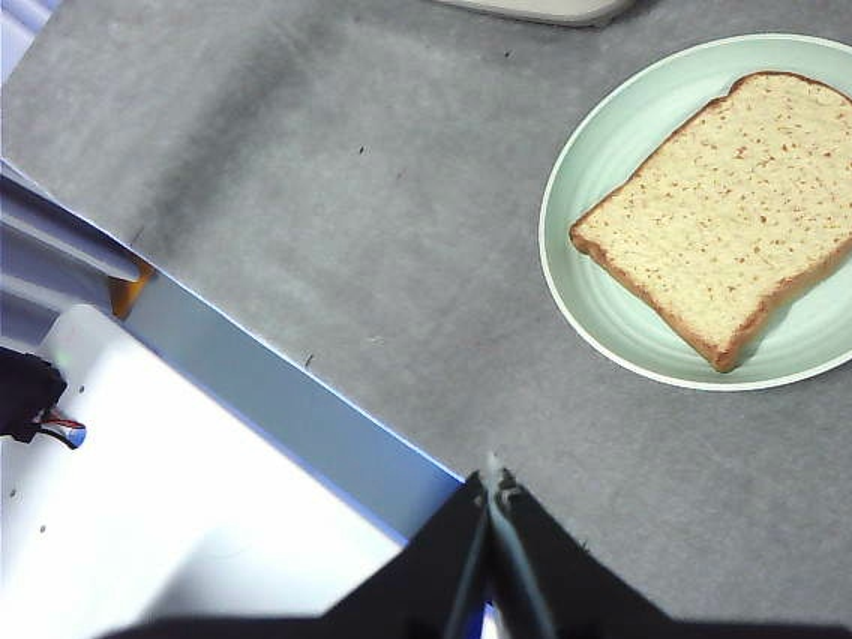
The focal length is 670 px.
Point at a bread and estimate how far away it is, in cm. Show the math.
Position in the image: (765, 188)
Edges: (646, 302), (851, 101)
Size in the image = √((851 - 646)² + (302 - 101)²) = 287 px
Physical size ≈ 14.1 cm
Depth = focal length × physical size / size in the image = 670 × 14.1 / 287 = 32.9 cm
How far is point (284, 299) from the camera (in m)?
0.468
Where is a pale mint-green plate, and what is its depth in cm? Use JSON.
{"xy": [845, 315], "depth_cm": 32.2}
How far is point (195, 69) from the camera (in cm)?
58.3
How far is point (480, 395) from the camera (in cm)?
39.1
